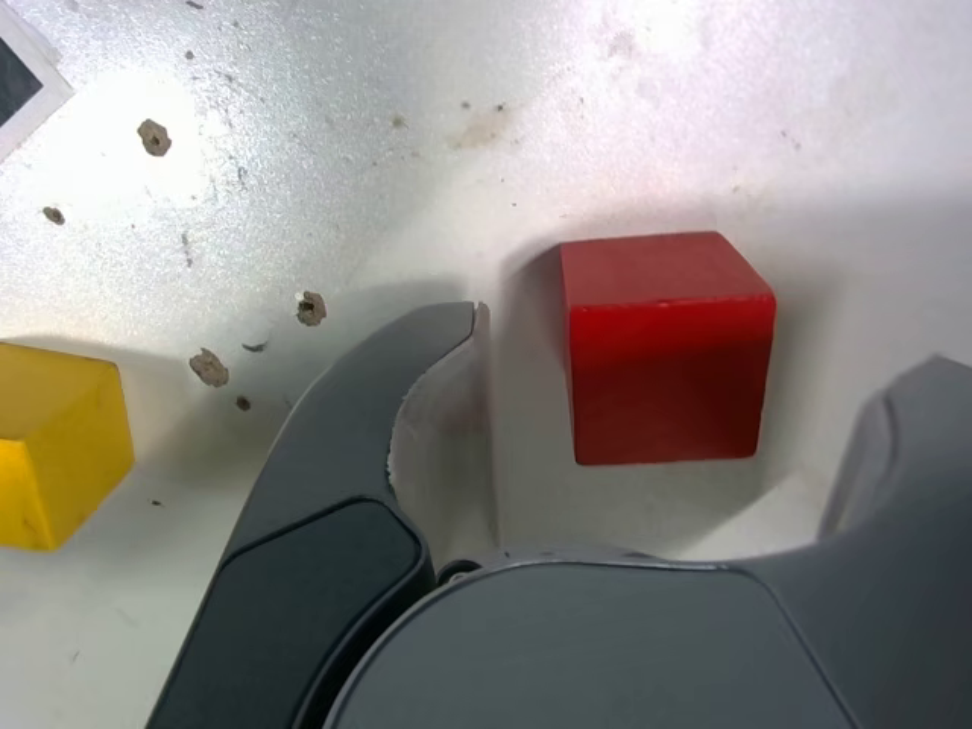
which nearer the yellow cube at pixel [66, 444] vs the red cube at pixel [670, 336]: The red cube
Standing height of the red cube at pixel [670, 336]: 0.045 meters
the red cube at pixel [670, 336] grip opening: 0.039 meters
